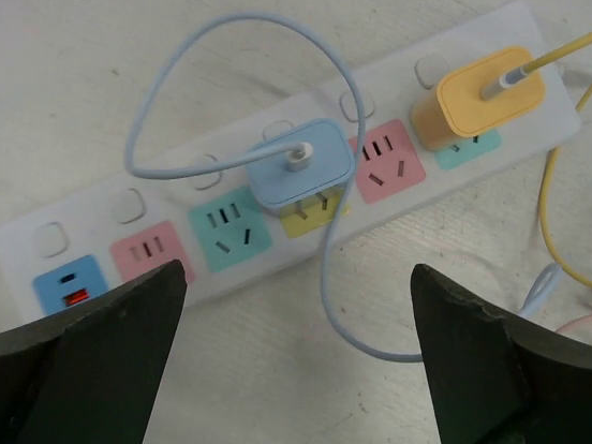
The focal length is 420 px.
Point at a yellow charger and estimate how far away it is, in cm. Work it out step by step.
Location: (454, 114)
Opposite edges: (462, 68), (489, 129)
Size in pixels = √((489 − 462)² + (129 − 68)²) = 67 px
Physical size ≈ 2.8 cm
Depth = focal length × physical size ÷ size in pixels = 420 × 2.8 ÷ 67 = 17.6 cm
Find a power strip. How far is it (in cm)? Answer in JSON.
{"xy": [91, 241], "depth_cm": 20.6}
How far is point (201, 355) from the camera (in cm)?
23.7
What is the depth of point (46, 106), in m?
0.24
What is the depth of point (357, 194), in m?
0.21
